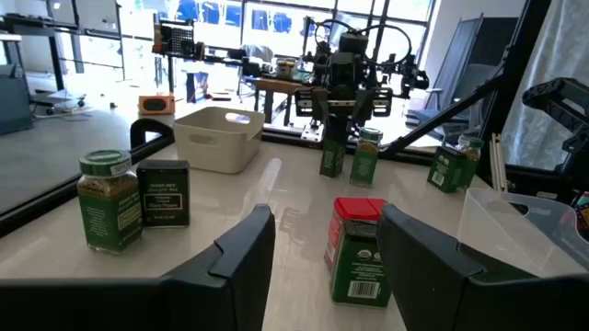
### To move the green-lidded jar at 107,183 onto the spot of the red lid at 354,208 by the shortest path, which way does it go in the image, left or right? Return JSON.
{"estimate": "right"}

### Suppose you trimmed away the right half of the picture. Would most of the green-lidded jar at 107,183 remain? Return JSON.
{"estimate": "yes"}

